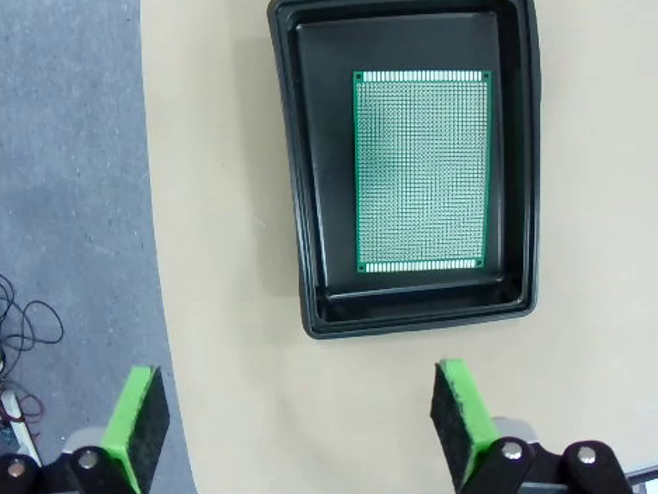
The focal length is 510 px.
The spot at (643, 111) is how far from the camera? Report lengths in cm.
27.5 centimeters.
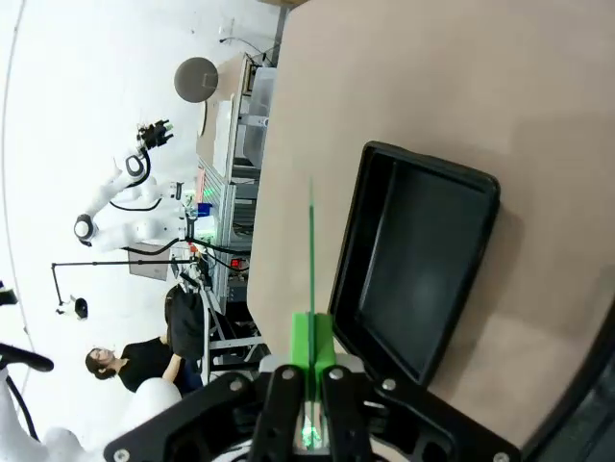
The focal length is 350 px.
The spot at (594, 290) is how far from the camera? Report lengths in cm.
14.1 centimeters.
